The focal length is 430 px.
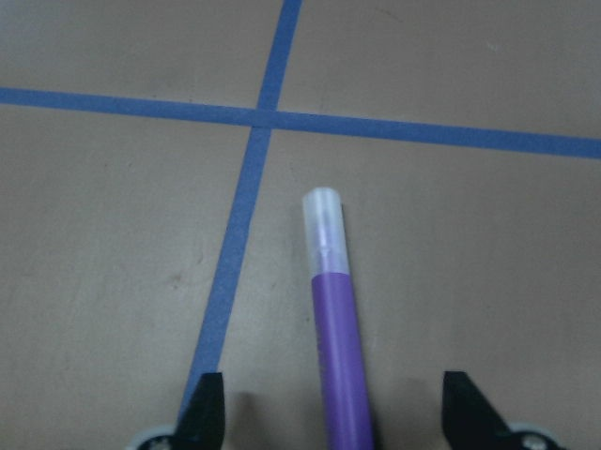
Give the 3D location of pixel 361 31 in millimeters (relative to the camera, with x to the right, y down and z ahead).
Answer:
(29, -98, 219)

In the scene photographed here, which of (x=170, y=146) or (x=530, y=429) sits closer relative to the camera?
(x=530, y=429)

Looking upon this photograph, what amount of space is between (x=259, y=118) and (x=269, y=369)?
114mm

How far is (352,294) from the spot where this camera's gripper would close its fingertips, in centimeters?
3.3

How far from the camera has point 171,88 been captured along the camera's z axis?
0.716 ft

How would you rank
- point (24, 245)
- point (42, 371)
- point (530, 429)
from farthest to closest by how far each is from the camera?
point (24, 245)
point (42, 371)
point (530, 429)

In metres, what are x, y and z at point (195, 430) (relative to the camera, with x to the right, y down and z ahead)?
(-0.028, 0.054, 0.113)

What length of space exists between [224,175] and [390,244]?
0.079 m

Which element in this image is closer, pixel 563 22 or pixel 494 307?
pixel 494 307

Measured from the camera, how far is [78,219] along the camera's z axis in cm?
19.5

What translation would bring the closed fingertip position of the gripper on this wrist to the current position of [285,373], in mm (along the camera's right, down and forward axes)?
(-19, -3, 0)

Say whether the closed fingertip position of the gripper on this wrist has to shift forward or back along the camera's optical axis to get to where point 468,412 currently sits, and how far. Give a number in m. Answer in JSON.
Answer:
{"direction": "back", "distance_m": 0.034}

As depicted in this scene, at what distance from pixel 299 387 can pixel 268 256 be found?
0.052m

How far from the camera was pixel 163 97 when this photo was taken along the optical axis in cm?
21.6

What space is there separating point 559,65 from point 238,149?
6.02 inches

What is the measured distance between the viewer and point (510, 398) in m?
0.150

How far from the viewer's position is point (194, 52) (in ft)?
0.740

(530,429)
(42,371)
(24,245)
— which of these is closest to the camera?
(530,429)

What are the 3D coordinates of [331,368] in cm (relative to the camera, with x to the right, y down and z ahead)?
(0.9, 5.0, 15.2)

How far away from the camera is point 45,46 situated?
0.784 feet

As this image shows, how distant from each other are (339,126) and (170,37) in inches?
4.27

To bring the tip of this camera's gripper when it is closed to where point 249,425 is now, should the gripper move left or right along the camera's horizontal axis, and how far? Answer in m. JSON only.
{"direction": "left", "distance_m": 0.032}

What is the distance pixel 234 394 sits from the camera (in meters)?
0.160

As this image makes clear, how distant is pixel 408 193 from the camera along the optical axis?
18.3cm

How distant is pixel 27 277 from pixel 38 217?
0.029 metres

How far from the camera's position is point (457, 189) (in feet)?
0.596

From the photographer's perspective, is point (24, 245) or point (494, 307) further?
point (24, 245)
